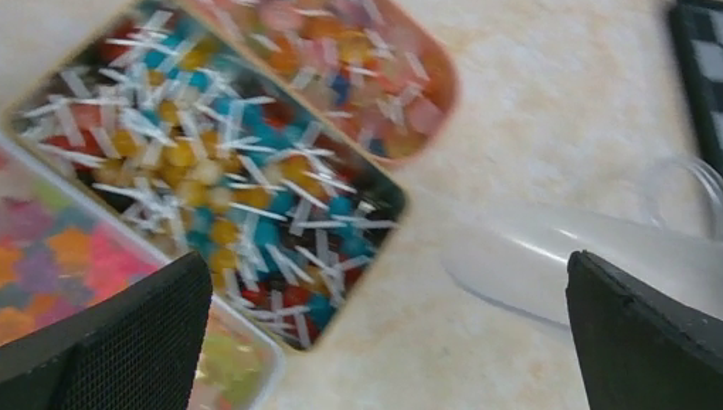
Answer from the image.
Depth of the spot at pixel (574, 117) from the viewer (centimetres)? 49.2 cm.
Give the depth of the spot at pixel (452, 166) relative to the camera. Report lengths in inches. 17.2 in.
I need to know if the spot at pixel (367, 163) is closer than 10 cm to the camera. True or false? False.
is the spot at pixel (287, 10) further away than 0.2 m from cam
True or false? True.
